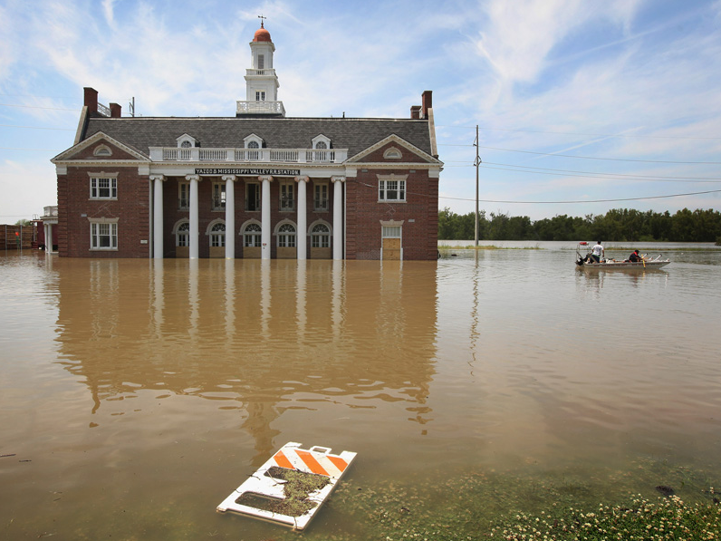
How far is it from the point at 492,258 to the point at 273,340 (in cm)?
3830

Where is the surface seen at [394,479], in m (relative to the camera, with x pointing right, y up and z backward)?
(0.27, -1.67, -4.15)

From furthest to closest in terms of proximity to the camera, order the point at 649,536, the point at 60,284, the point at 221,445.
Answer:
the point at 60,284 > the point at 221,445 > the point at 649,536

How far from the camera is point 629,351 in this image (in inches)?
344

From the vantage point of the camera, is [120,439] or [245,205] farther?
[245,205]

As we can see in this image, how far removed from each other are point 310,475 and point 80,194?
135ft

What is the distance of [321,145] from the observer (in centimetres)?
4095

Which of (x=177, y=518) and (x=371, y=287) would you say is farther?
(x=371, y=287)

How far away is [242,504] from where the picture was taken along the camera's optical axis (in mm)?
3698

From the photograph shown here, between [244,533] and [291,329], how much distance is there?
21.8ft

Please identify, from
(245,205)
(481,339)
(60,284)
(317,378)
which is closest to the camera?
(317,378)

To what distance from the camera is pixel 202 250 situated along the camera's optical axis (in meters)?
41.3

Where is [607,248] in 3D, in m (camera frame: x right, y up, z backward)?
(35.35, 3.17, -75.37)

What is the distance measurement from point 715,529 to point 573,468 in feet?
3.45

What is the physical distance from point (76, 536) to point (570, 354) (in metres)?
7.29

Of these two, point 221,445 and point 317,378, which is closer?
point 221,445

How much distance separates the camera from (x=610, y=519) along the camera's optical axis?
12.1 feet

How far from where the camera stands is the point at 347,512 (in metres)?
3.70

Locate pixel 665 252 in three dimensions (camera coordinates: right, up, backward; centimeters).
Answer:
(3856, 234, -6690)

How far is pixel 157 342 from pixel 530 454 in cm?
632

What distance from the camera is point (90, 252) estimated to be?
39.0 metres

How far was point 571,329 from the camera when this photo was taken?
421 inches

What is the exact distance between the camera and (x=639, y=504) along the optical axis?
12.7 ft
